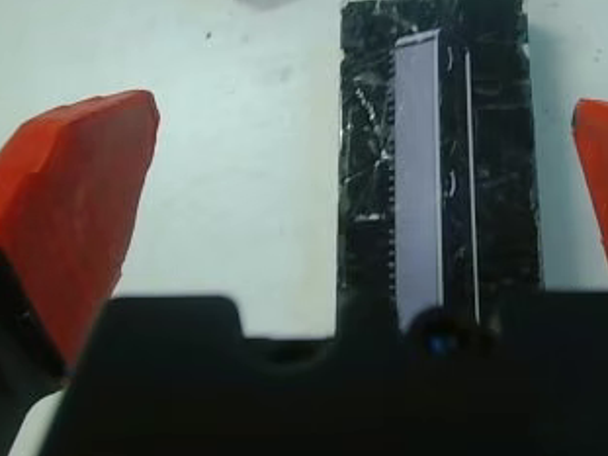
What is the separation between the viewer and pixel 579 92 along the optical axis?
6.95 inches

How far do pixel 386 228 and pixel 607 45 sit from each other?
9.4 cm

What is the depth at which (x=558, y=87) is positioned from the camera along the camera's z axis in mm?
179

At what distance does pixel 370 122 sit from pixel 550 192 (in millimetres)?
61

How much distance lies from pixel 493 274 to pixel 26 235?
0.375 ft

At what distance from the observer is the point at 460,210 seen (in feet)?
0.529

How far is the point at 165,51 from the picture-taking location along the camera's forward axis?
222 millimetres

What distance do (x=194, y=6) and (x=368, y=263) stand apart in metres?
0.123

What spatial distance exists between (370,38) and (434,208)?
56mm

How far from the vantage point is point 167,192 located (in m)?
0.218

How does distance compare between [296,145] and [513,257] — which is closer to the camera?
[513,257]

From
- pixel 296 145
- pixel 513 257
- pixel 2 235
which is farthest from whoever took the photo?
pixel 296 145

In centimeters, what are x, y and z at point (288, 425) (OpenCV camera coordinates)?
(-0.1, 1.6, 5.1)

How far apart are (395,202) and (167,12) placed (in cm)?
12.2

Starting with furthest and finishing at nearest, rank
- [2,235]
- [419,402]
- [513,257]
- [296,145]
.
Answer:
[296,145], [513,257], [2,235], [419,402]

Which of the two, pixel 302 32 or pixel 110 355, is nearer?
pixel 110 355

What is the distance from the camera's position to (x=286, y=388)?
0.175 ft

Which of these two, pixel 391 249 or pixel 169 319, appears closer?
pixel 169 319

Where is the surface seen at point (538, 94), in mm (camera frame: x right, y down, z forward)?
(76, -43, 180)

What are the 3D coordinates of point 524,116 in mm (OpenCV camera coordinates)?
(62, -31, 157)

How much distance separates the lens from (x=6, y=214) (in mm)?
82

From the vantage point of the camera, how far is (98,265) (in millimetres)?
105

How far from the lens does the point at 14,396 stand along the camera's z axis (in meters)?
0.091
